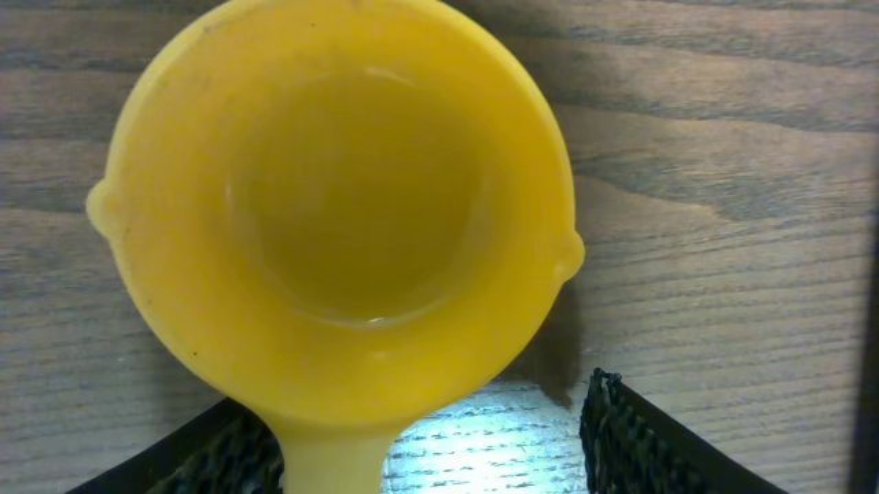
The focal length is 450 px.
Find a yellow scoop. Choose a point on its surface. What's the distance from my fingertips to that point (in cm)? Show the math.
Where the fingertips would meet: pixel (439, 405), depth ≈ 9.5 cm
Yellow scoop: pixel (331, 199), depth ≈ 8.9 cm
Forward = object depth − fingertip depth = 8.9 − 9.5 = -0.6 cm
Right of the fingertips ≈ -2.1 cm
Down from the fingertips ≈ -4.3 cm
Distance = √(forward² + right² + down²) = √((-0.6)² + (-2.1)² + (-4.3)²) = 4.8 cm
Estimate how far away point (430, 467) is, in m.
0.105
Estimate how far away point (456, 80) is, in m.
0.079
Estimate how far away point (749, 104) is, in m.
0.105
